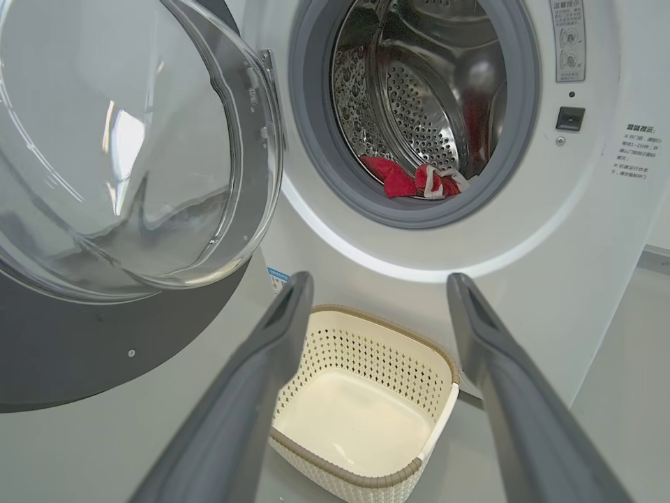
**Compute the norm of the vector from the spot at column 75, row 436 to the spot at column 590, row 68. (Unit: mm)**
About 840mm.

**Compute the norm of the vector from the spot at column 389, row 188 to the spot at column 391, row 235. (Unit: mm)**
About 80mm.

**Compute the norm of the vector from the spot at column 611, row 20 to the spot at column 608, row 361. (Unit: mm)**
About 601mm.

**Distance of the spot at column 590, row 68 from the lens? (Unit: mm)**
Roughly 268mm.

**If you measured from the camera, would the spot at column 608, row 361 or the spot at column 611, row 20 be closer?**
The spot at column 611, row 20, it seems.

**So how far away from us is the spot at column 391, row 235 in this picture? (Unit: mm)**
The camera is 493mm from the spot at column 391, row 235.

